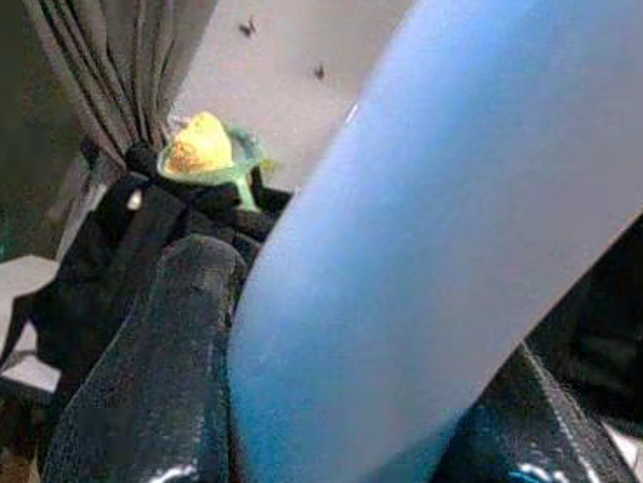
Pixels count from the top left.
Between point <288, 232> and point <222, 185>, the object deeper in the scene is point <222, 185>.
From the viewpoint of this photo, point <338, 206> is 6 cm away.
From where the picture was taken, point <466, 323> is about 6 cm away.
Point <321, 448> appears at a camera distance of 6 cm.
